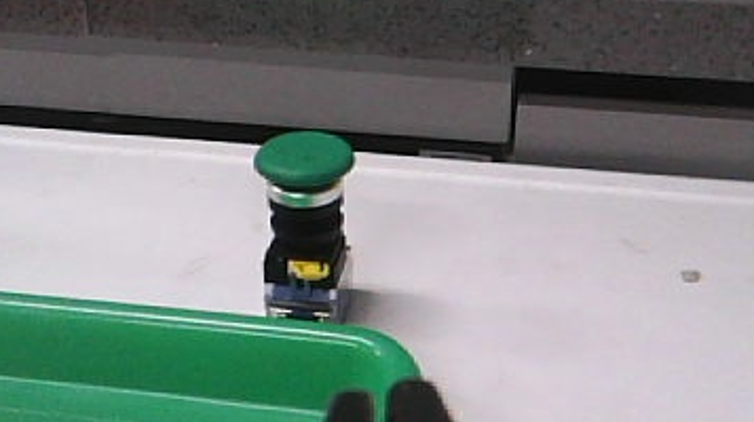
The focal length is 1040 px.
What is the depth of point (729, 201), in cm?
51.7
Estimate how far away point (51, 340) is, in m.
0.394
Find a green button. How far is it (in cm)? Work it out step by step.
Location: (307, 159)
Endpoints: (254, 160), (353, 160)
Size in the image = 353 - 254 = 99 px
Actual size ≈ 3.8 cm
Depth = focal length * actual size / size in the image = 1040 * 3.8 / 99 = 39.9 cm
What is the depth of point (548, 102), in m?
0.541
